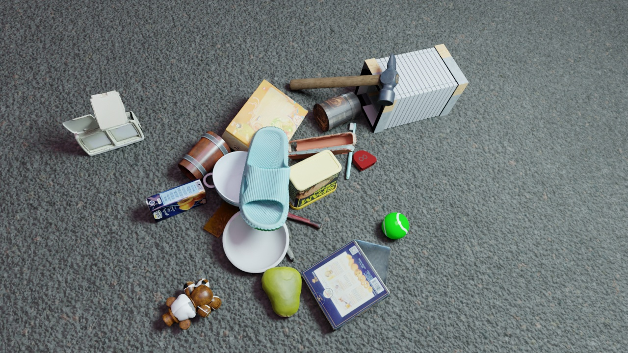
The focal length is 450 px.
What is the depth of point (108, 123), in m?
1.011
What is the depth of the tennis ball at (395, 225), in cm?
109.1
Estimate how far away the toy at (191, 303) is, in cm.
95.1
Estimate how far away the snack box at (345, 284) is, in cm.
100.2
